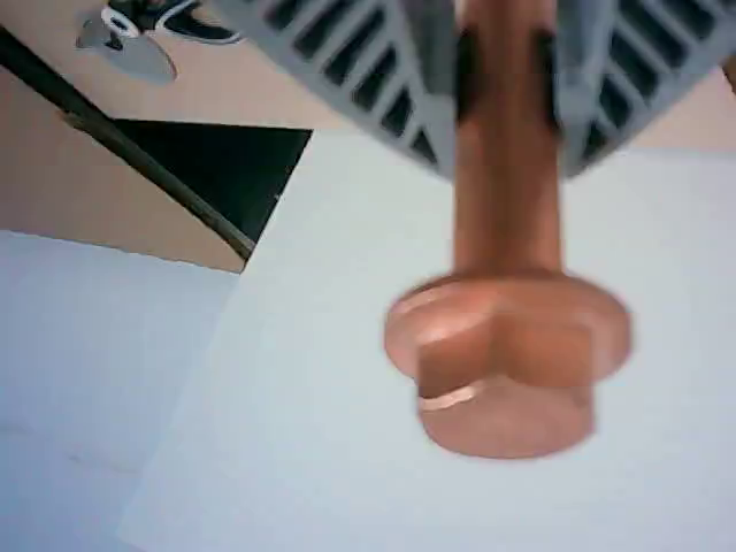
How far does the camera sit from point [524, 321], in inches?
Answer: 3.2
